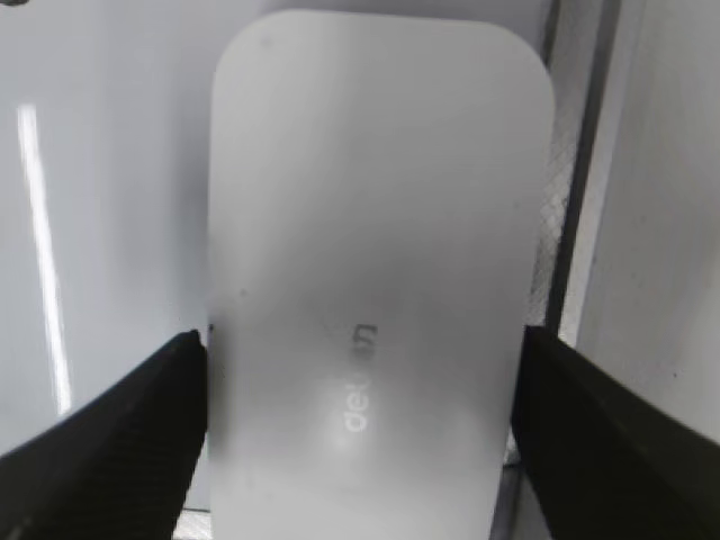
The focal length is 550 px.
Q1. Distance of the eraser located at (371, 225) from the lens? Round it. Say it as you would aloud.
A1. Four inches

